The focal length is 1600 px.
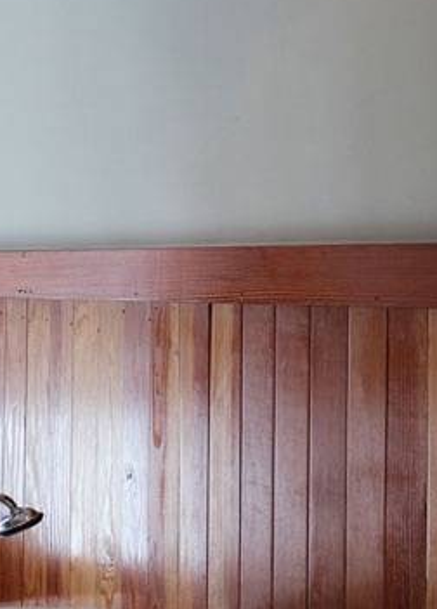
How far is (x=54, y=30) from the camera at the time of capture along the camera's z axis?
326 cm

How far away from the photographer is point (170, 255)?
2.91m

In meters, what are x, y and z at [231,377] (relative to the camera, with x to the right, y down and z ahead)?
(0.02, 0.12, 2.78)

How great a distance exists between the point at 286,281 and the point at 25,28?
3.35 feet

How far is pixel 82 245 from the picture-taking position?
318cm

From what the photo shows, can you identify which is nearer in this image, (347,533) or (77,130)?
(347,533)

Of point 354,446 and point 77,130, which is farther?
point 77,130

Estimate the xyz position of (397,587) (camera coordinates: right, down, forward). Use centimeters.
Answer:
(27, 43, 247)

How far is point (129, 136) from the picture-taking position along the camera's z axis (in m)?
3.06

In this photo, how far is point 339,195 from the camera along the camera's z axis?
8.60 feet

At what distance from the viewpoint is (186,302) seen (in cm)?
287

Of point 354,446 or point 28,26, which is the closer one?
point 354,446

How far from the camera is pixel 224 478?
9.16 feet

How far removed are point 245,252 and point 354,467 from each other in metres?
0.43

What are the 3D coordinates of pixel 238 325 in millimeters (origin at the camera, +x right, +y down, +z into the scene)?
(34, 35, 2770)

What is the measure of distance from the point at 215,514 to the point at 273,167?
61 centimetres

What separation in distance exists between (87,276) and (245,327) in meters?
0.47

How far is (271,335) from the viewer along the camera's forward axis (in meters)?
2.70

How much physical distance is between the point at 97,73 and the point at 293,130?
60 centimetres

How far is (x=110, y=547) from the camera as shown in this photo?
9.99 ft

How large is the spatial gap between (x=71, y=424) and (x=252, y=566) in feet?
1.88
